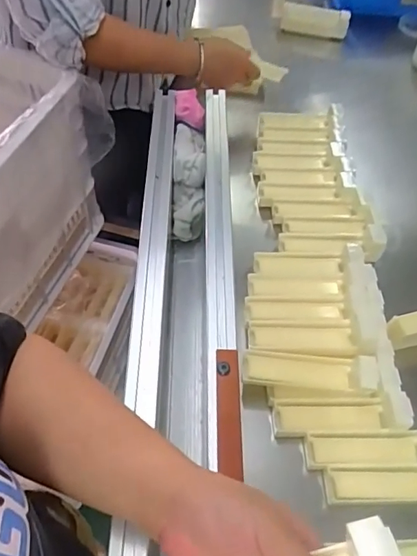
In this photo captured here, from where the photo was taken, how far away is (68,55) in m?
0.65

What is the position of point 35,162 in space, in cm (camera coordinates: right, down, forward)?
(-22.0, -14.7, 60.3)

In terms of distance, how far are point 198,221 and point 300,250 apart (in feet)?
0.48

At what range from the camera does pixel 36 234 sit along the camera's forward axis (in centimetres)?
64.7

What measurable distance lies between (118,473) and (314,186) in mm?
555

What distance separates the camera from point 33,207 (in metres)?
0.62

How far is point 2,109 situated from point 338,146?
0.56m

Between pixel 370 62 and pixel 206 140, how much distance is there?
75.0cm

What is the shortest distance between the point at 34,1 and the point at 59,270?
40.5 centimetres

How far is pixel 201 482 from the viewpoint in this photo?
0.29 meters

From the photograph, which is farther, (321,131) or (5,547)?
(321,131)

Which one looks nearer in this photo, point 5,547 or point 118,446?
point 5,547

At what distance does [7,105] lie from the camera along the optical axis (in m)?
0.78

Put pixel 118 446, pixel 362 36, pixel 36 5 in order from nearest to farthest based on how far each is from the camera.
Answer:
pixel 118 446 < pixel 36 5 < pixel 362 36

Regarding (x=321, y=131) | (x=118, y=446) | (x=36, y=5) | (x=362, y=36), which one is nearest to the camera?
(x=118, y=446)

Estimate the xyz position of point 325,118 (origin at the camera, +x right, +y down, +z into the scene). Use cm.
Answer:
(20.6, -28.0, 82.8)

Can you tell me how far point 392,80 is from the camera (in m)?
1.26

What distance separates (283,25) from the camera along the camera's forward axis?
3.444 ft

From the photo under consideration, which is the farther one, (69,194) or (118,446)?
(69,194)

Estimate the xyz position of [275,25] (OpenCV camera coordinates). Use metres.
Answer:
(0.154, -0.580, 1.084)

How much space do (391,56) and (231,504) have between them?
3.874 feet

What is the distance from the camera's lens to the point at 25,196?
59.7 centimetres

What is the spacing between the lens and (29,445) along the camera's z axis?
1.044ft
